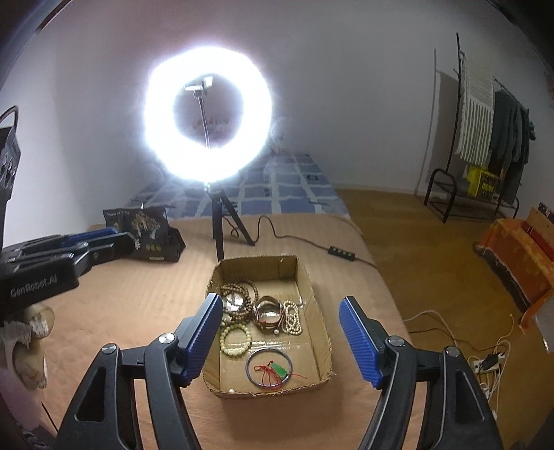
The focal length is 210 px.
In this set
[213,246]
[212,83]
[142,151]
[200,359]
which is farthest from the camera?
[142,151]

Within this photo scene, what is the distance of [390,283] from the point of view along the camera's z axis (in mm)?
872

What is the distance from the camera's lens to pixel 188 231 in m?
0.602

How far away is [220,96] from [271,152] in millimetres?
848

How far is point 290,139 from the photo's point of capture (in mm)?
1516

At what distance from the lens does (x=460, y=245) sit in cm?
109.1

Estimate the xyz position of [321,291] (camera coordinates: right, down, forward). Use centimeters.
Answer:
(8.7, 10.6, 42.4)

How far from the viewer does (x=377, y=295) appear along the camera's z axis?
1.358 ft

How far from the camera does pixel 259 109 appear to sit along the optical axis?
1.031 feet

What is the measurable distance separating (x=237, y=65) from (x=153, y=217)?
372 mm

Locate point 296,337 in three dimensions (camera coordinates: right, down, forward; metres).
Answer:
(0.031, 0.163, 0.332)

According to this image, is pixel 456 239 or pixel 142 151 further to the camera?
pixel 456 239

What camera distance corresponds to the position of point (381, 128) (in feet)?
4.737

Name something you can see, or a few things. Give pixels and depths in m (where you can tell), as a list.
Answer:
- lit ring light [208, 128]
- shallow cardboard box [312, 323]: 0.330 m
- brown band bracelet [268, 312]
- pale bead bracelet [235, 341]
- dark snack bag [149, 228]: 0.452 m
- pearl string [293, 317]

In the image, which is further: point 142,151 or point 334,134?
point 334,134

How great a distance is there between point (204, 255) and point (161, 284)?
134 millimetres

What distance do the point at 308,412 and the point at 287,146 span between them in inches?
64.75

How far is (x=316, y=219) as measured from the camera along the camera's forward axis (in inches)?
26.20
